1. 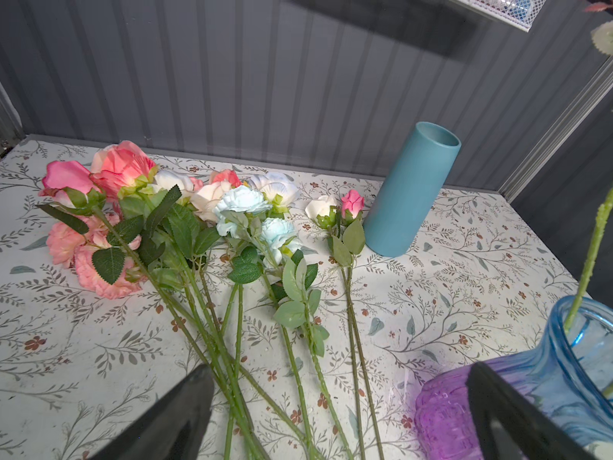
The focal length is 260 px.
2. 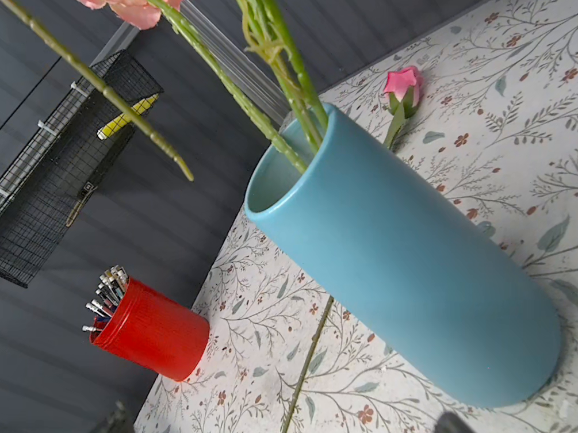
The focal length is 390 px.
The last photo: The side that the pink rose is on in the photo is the right.
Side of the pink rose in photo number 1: left.
